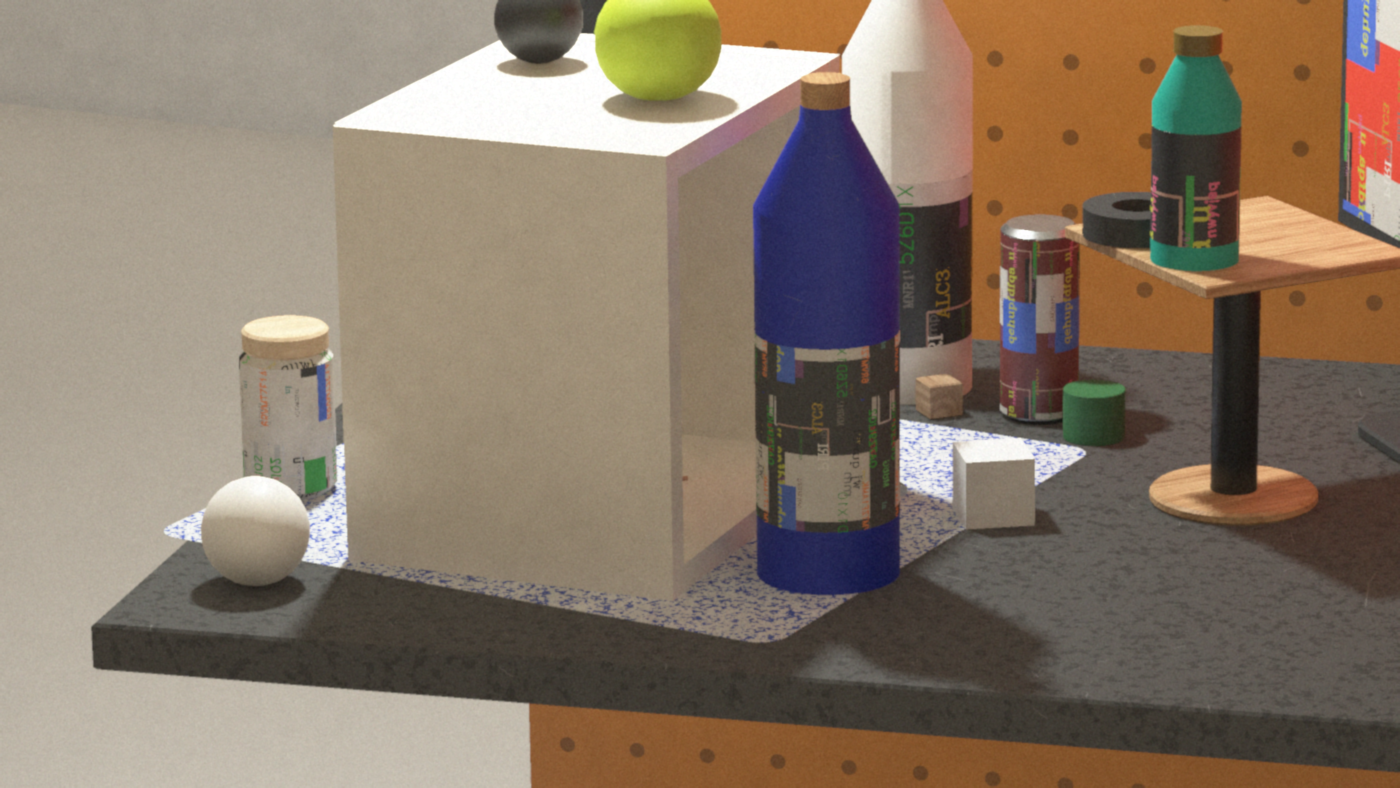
### How far off is the spot at (1084, 573) from whoever took this picture?
a: 4.40 m
b: 3.11 m
b

### How far off is the cube at (993, 483) from whoever took this picture?
a: 1.54 m
b: 3.19 m
b

### How far off is the jar at (288, 404) from whoever took this picture?
a: 6.44 m
b: 3.24 m
c: 2.30 m
d: 4.57 m
b

### How far off is the ball at (255, 531) from whoever took this picture?
a: 1.89 m
b: 3.07 m
b

### How far off is the bottle at (1196, 158) from whoever took this picture?
a: 4.86 m
b: 3.11 m
b

